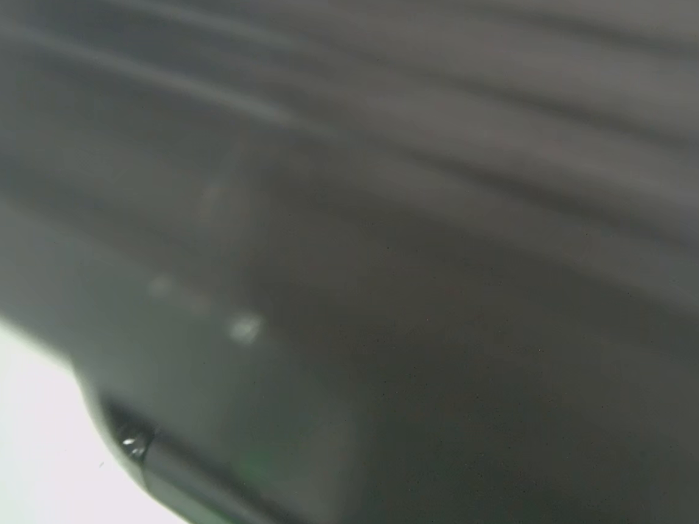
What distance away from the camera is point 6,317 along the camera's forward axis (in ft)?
0.500

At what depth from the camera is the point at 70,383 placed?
0.474ft

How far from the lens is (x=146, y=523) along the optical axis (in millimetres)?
133

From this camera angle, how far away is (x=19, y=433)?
0.145 m

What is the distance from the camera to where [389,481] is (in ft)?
0.371

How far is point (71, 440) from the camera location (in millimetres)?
141

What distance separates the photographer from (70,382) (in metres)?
0.144

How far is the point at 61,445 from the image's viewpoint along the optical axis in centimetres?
14.2

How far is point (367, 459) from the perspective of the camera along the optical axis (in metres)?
0.115
